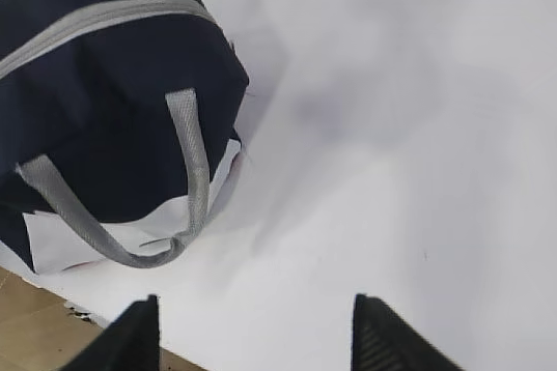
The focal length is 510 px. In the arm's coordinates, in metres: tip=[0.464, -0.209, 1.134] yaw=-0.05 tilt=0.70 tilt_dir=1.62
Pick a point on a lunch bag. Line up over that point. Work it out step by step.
Lunch bag: at (80, 111)
Going straight down, the gripper lands at: (277, 355)
Offset right in the image ≈ -0.114 m
Offset up in the image ≈ 0.145 m
Image right, in the arm's axes = (cos(yaw), sin(yaw)) = (cos(-0.05), sin(-0.05)) = (0.999, -0.050)
Image up, in the arm's axes = (-sin(yaw), cos(yaw)) = (0.050, 0.999)
Move = offset right * image right + offset up * image up = -0.114 * (0.999, -0.050) + 0.145 * (0.050, 0.999) = (-0.107, 0.151) m
Goal = tip + move = (0.464, -0.209) + (-0.107, 0.151) = (0.357, -0.058) m
Distance to move = sqrt((-0.107)^2 + 0.151^2) = 0.185 m
Lined up already (within 0.02 m)? 0.185 >= 0.02, so no
